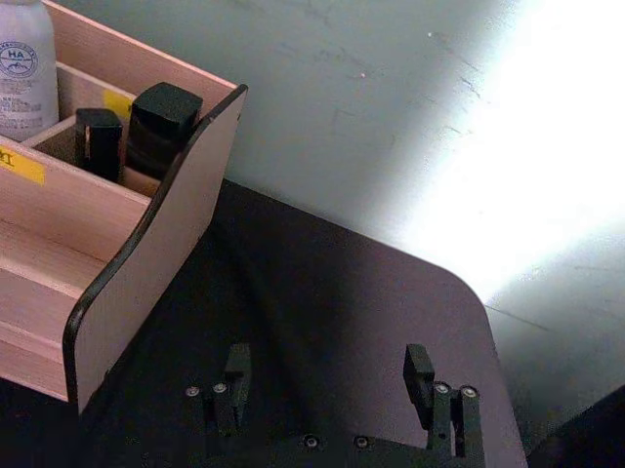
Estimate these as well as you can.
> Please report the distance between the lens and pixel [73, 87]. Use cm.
approx. 23.7 centimeters
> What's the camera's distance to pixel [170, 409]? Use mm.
approx. 233 millimeters
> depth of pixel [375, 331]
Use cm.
approx. 34.2 centimeters
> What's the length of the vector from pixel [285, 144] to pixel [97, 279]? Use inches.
approx. 10.5 inches
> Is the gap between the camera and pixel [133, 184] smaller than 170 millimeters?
no
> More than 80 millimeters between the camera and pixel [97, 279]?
yes
